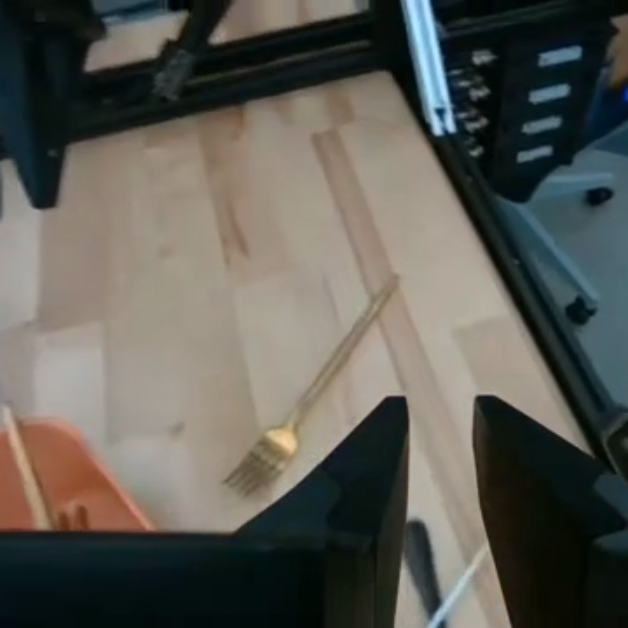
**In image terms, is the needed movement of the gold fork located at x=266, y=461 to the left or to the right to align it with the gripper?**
right

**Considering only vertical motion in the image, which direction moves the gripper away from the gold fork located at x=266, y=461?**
up

